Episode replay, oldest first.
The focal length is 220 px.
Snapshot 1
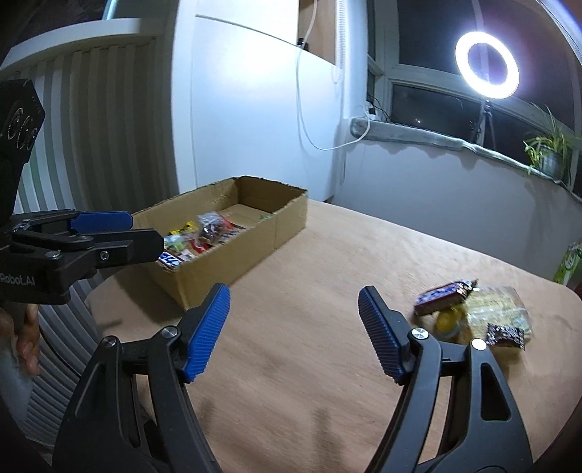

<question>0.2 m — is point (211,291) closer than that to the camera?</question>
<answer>Yes.</answer>
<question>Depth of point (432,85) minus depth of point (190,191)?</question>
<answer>0.646 m.</answer>
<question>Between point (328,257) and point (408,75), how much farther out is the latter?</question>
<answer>0.746 m.</answer>
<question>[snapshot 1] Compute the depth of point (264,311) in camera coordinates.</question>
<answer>0.216 m.</answer>
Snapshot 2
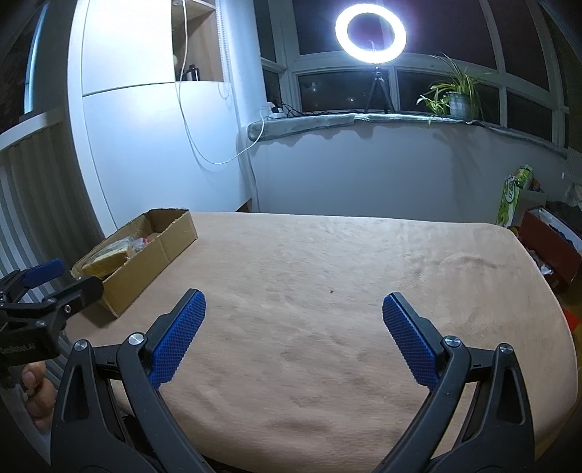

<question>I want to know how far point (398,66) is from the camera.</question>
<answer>1.034 m.</answer>
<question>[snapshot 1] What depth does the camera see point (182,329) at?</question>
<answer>0.073 m.</answer>
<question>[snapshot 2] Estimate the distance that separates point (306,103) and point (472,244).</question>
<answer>1.462 m.</answer>
